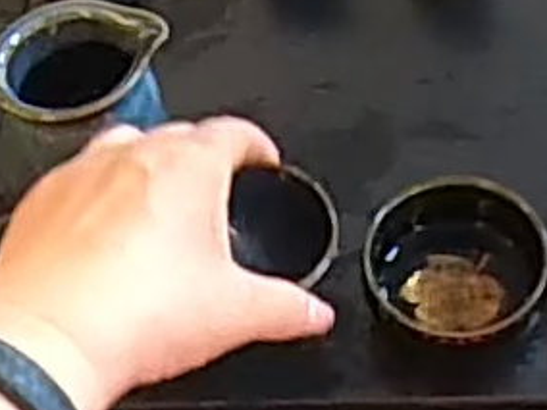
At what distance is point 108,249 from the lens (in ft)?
1.222

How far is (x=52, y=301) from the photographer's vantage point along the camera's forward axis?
35.8cm

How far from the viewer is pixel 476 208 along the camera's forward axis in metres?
0.486

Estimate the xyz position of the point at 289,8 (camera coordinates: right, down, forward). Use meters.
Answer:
(0.009, -0.111, 0.686)

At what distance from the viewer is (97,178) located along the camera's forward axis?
1.329ft

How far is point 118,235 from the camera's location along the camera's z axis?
0.378 m

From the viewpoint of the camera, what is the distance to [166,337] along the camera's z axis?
0.370 meters

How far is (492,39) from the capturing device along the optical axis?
0.634 meters

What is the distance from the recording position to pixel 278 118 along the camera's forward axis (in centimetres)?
57.3

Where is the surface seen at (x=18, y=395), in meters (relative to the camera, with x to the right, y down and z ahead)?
(-0.068, 0.051, 0.328)

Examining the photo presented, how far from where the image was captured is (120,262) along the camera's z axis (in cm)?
37.0
